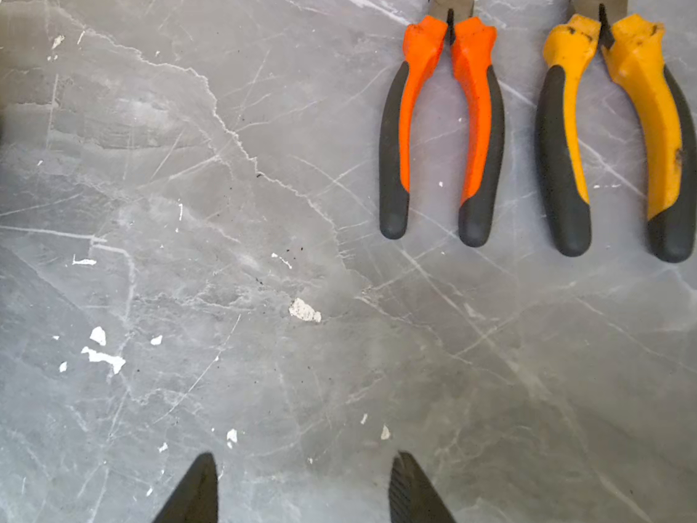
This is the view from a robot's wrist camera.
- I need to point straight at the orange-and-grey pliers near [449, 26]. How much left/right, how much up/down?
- right 0.079 m, then up 0.084 m
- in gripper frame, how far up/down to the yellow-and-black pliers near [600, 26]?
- up 0.085 m
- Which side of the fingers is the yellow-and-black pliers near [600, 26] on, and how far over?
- right 0.140 m
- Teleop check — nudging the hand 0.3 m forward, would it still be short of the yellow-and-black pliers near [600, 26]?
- no
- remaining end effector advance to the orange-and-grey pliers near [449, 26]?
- approx. 0.181 m
